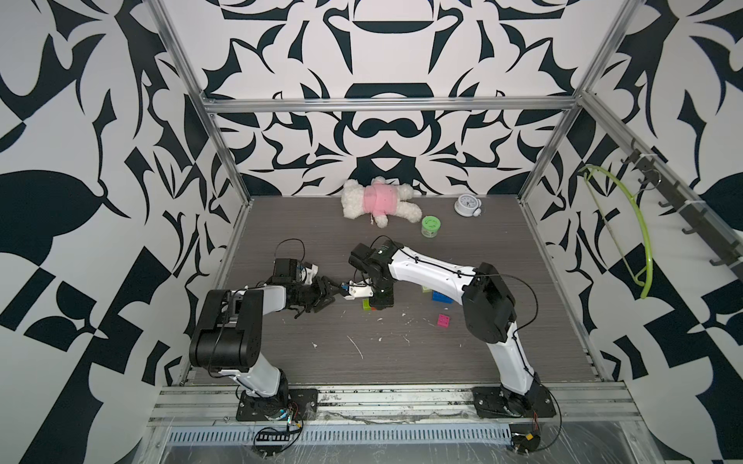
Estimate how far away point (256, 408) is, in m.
0.686
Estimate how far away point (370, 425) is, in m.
0.726
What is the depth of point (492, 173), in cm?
119.0
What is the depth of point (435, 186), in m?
1.236
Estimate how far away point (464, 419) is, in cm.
73.5
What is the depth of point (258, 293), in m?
0.514
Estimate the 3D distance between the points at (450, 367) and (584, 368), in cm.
37.9
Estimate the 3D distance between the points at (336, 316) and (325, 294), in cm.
13.2
